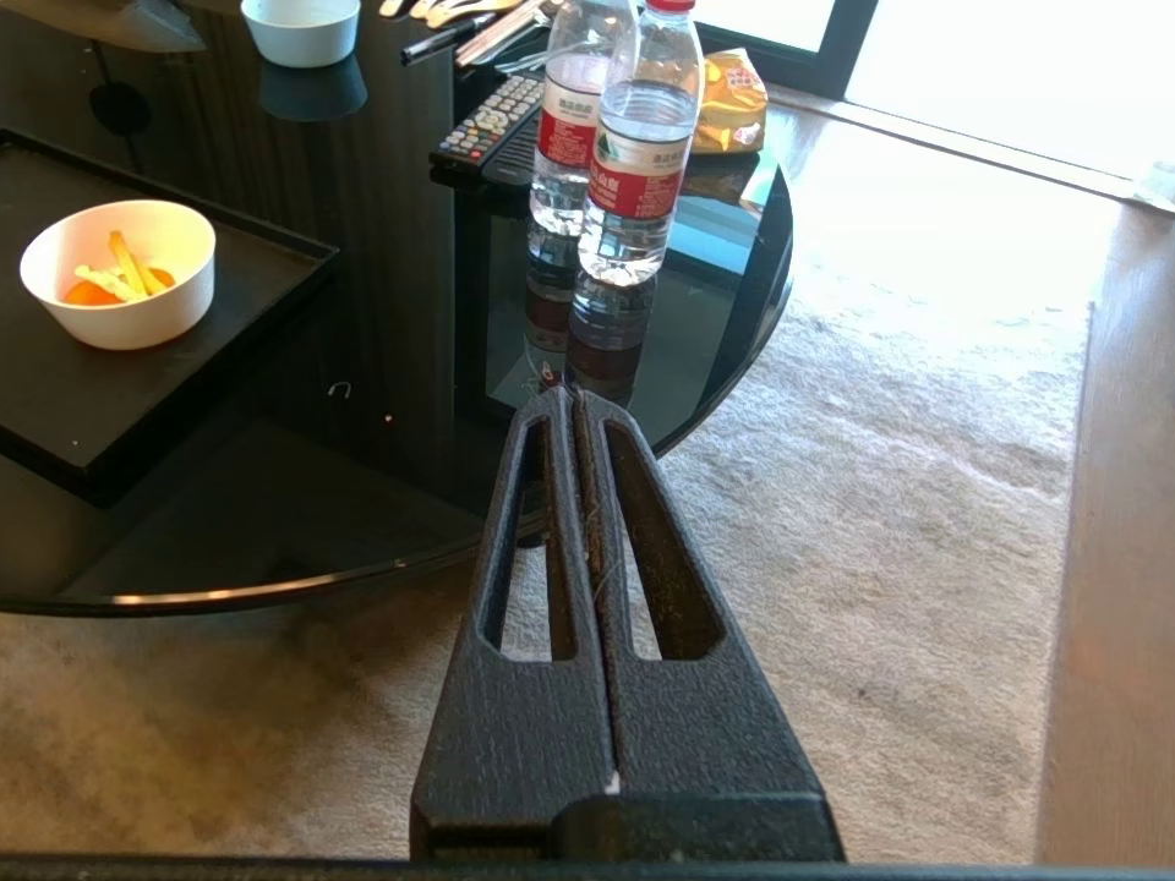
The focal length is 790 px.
### I'd like to know the width of the white dish at (171, 236). Use cm. Number only.
12.0

### Looking at this photo, what's the depth of the white dish at (171, 236)? Use cm. Number only.
54.8

